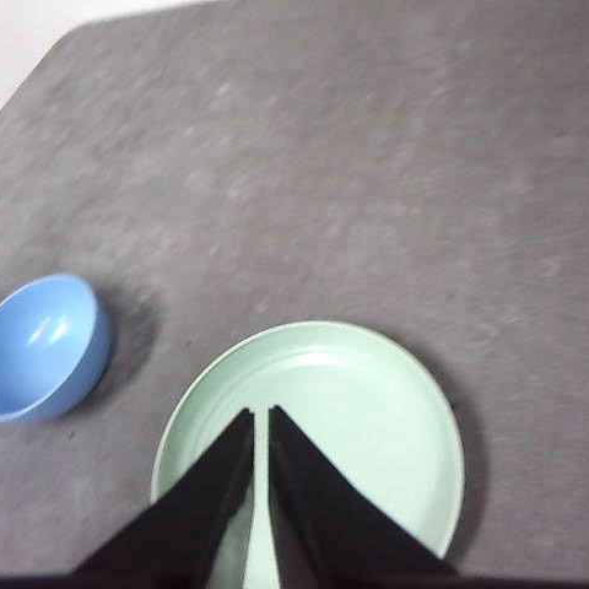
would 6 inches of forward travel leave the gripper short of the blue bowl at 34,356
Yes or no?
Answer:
Yes
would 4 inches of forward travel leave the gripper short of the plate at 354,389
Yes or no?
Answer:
Yes
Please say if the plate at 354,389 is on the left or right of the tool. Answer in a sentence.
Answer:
The plate at 354,389 lies to the gripper's right.
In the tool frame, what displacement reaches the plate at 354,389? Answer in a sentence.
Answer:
Using the gripper's own axes, the move from the fingertips to the plate at 354,389 is 65 millimetres right, 127 millimetres down and 226 millimetres forward.
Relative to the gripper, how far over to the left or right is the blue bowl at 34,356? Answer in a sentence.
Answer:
Lining my fingers up with the blue bowl at 34,356 takes a sideways move of 205 millimetres left.
